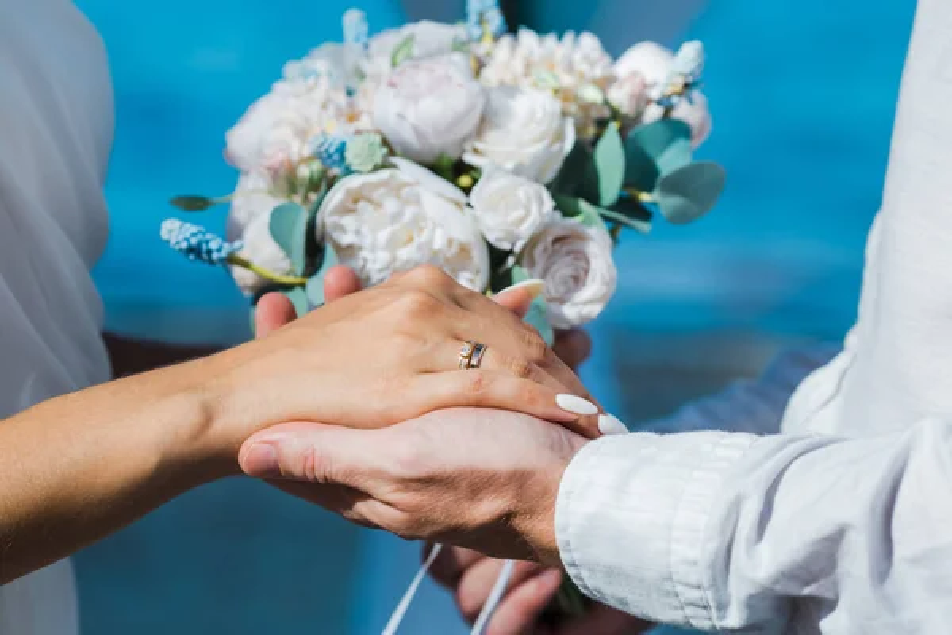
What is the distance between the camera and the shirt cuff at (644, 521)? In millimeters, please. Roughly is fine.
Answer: Approx. 695 mm
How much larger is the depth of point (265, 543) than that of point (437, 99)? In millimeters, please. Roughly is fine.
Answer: Approx. 184 mm
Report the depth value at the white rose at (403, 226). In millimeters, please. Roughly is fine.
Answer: Approx. 914 mm
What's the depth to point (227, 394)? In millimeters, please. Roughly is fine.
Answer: Approx. 828 mm
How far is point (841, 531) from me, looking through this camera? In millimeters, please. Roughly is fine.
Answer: Approx. 653 mm
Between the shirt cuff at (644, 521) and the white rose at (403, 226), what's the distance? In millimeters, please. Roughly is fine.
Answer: Approx. 284 mm
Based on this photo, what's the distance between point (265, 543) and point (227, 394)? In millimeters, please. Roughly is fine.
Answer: Approx. 296 mm
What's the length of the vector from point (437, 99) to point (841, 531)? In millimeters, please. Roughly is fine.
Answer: Approx. 379 mm
